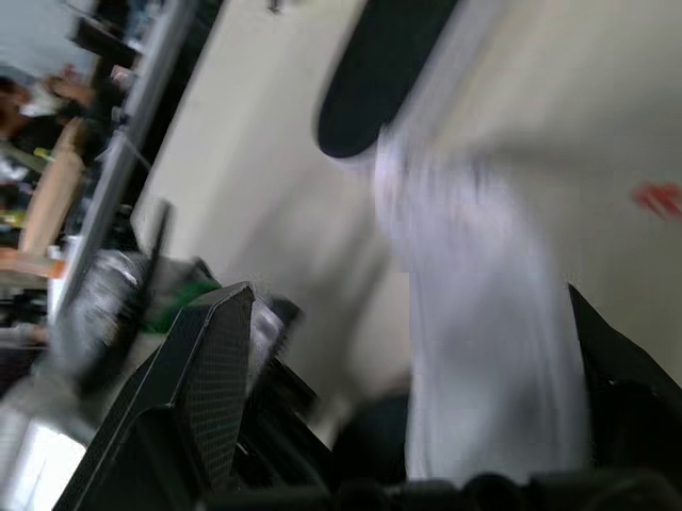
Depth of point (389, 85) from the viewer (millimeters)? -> Around 184 mm.
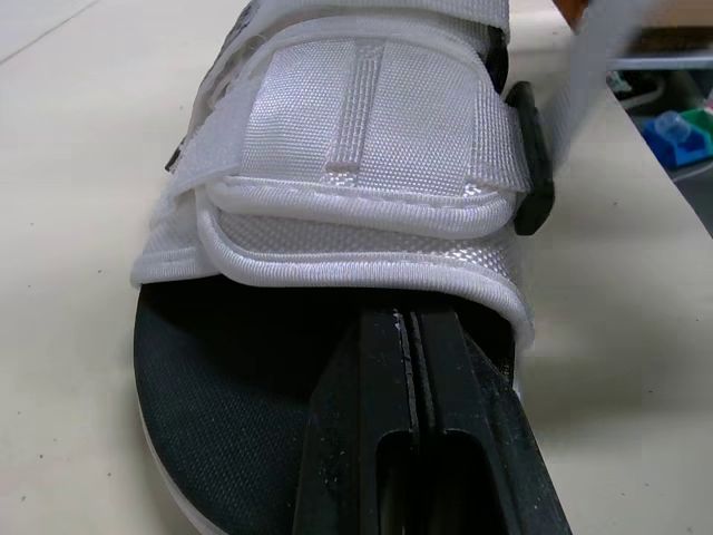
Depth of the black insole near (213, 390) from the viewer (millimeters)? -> Around 98 mm.
